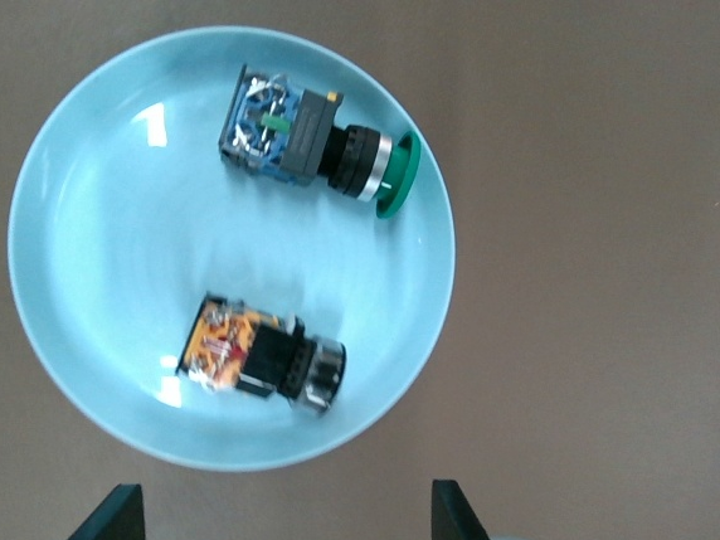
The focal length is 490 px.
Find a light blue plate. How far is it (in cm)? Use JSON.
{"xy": [134, 223], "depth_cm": 21.0}
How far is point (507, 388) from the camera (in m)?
0.261
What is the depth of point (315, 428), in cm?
23.6
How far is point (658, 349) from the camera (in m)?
0.277
